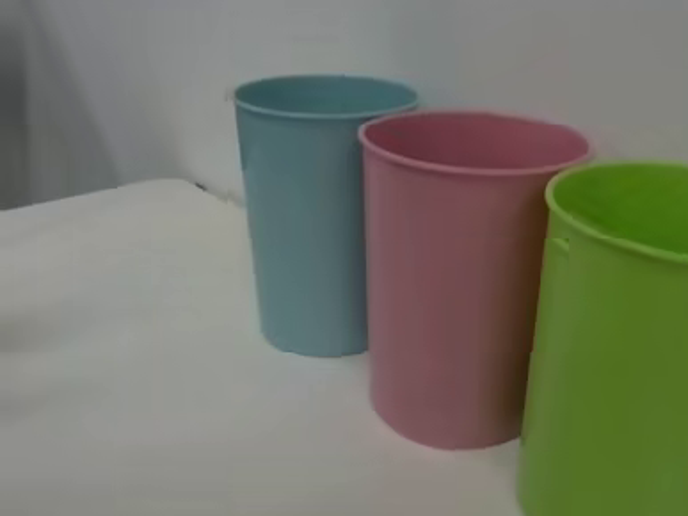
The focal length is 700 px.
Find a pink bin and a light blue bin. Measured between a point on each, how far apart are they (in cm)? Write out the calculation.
Pink bin: pixel (464, 282), depth ≈ 47.5 cm
Light blue bin: pixel (317, 219), depth ≈ 58.3 cm
Difference in the image plane ≈ 13.2 cm
Depth difference = 58.3 - 47.5 = 10.8 cm
Distance = sqrt(difference in the image plane^2 + depth difference^2) = sqrt(13.2^2 + 10.8^2) = 17.1 cm
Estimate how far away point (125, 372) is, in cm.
62.7
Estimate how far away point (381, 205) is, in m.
0.48
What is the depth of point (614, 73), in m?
0.51
